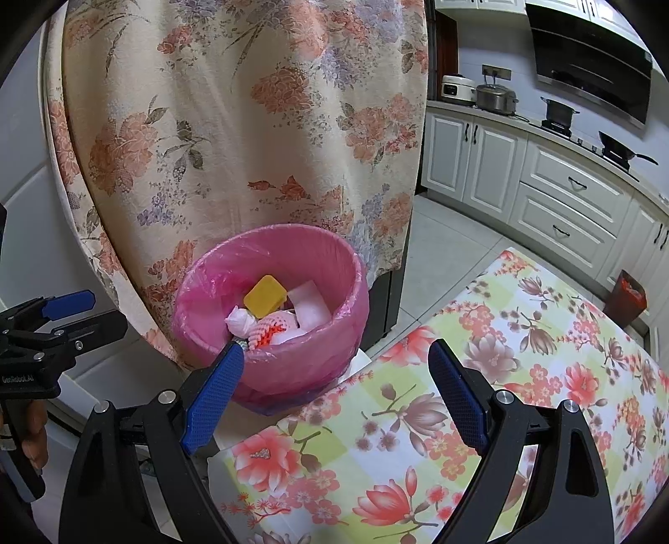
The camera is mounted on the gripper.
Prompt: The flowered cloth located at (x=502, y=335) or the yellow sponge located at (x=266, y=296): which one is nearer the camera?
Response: The flowered cloth, it seems.

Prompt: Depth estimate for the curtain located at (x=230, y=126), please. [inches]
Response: That's 11.4 in.

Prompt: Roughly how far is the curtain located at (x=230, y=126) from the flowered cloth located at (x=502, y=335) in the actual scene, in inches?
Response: Just about 18.6 in.

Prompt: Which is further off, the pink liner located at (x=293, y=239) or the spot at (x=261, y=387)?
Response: The pink liner located at (x=293, y=239) sits farther back.

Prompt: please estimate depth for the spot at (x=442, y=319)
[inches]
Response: It's 12.9 in away.

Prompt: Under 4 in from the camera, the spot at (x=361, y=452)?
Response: No.

